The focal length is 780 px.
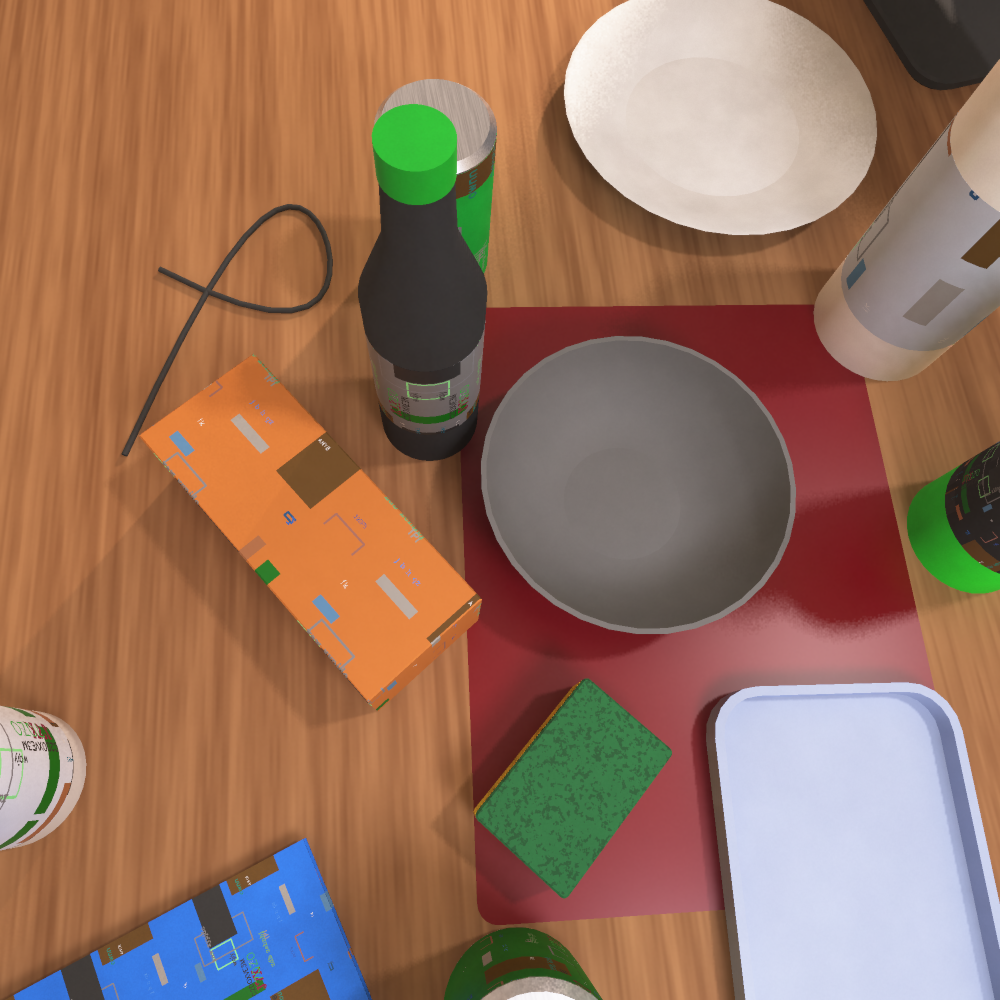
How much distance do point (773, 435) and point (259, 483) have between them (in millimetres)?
288

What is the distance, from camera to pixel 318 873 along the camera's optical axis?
1.326 ft

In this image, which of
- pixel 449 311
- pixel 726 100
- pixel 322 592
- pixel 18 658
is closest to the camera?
pixel 449 311

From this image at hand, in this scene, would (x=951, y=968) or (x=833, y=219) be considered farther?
(x=833, y=219)

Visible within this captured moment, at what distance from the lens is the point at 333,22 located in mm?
596

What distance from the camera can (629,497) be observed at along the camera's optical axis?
47.9 centimetres

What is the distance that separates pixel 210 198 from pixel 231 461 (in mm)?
233

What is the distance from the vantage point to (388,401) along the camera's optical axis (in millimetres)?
423

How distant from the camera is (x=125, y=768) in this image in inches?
16.37

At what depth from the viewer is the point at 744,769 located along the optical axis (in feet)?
1.42

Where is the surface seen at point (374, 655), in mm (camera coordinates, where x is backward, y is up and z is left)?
(-383, -76, 62)

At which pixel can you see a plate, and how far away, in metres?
(721, 113), 0.585 metres

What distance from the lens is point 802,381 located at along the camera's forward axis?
1.700ft

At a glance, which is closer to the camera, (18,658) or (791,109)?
(18,658)

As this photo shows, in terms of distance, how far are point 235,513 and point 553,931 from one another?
0.27 meters

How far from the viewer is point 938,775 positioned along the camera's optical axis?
43.7 cm

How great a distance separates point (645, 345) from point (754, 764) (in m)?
0.25

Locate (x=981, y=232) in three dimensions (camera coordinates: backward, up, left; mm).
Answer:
(-391, 134, -241)
